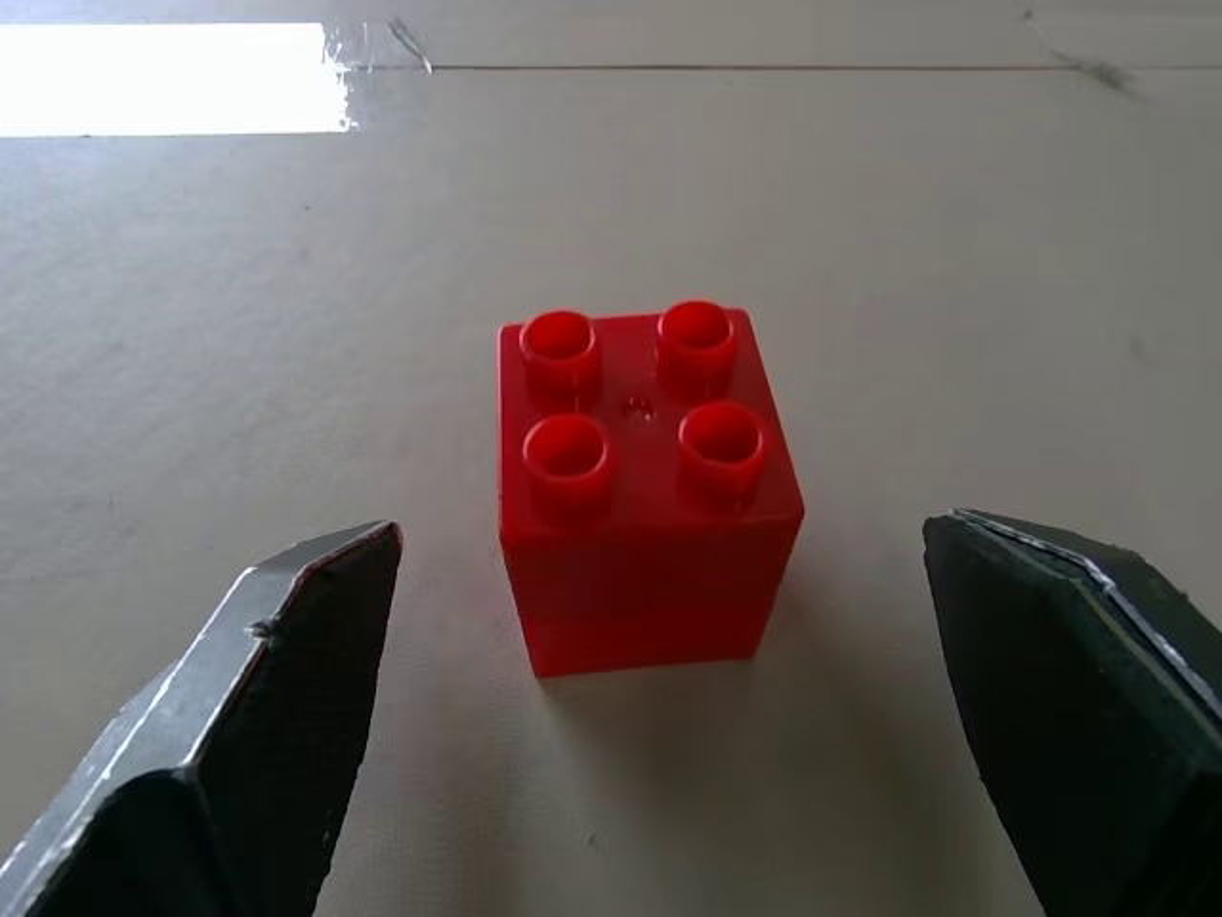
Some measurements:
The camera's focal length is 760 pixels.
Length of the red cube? 2 inches
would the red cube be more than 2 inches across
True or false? false
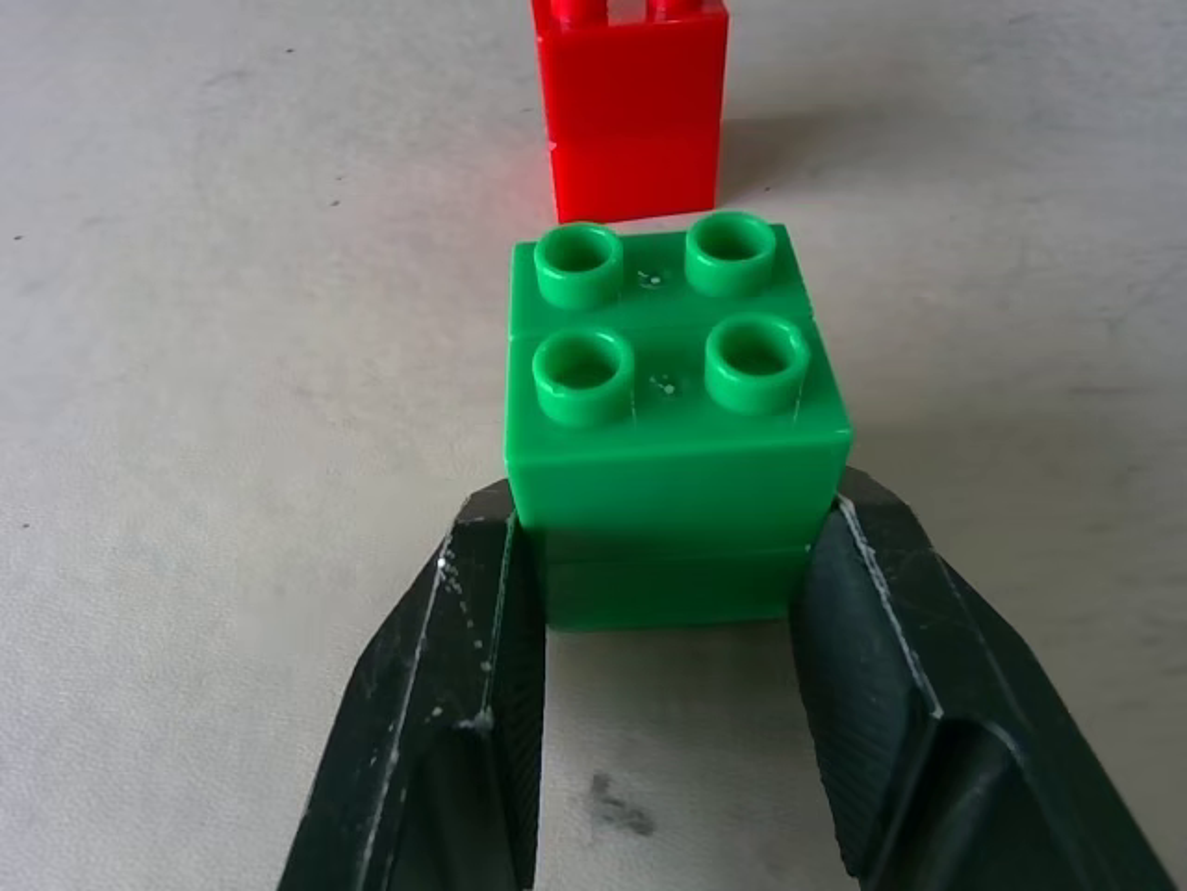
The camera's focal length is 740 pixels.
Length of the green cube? 2 inches
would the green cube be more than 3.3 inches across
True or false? false
